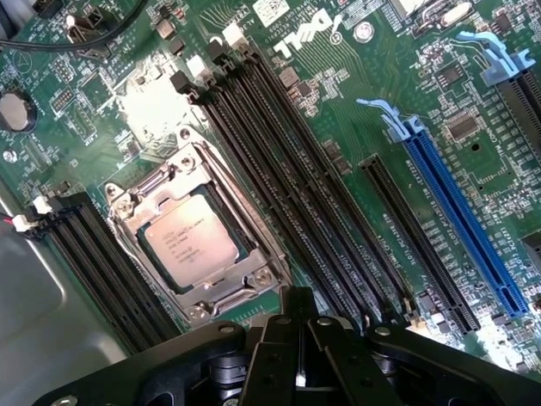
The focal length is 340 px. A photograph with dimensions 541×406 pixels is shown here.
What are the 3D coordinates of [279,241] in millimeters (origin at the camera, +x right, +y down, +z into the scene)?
(5, 19, 170)

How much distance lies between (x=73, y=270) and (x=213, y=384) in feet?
0.478

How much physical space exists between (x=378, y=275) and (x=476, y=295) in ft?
0.146

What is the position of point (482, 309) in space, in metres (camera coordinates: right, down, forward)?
(0.099, 0.049, 0.156)

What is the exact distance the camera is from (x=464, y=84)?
13.8 centimetres

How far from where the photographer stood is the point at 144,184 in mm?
177

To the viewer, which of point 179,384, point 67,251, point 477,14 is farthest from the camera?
point 67,251

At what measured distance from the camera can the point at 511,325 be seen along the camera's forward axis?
15.3 centimetres

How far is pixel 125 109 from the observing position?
6.92 inches

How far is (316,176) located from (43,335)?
170 mm

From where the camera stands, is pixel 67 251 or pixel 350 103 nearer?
pixel 350 103

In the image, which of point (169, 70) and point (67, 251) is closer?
point (169, 70)

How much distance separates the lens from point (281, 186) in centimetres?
16.1

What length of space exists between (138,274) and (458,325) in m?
0.169

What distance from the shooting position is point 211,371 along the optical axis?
99mm

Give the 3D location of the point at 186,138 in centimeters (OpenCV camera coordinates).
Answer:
(-4.2, -3.2, 17.1)

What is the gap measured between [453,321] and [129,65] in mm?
202

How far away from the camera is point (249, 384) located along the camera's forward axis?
0.244 feet

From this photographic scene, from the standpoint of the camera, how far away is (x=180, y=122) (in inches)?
6.69

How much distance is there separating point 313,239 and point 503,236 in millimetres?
83

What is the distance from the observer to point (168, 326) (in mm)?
197

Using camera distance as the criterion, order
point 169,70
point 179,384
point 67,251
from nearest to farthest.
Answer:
point 179,384, point 169,70, point 67,251

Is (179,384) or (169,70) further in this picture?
(169,70)
